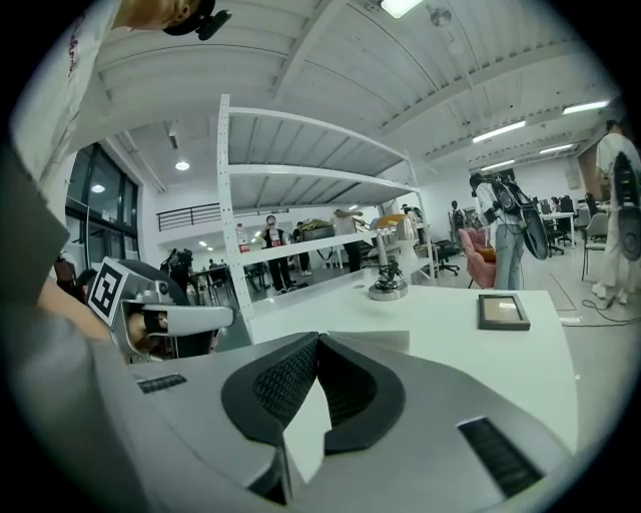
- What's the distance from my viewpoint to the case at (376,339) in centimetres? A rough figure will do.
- 24 centimeters.
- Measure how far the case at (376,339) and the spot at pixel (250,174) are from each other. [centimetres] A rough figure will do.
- 79 centimeters.
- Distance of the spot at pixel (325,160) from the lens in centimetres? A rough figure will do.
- 138 centimeters.
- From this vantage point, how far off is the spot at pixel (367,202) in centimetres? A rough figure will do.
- 180 centimeters.
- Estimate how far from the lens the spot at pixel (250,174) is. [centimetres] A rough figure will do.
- 63 centimeters.
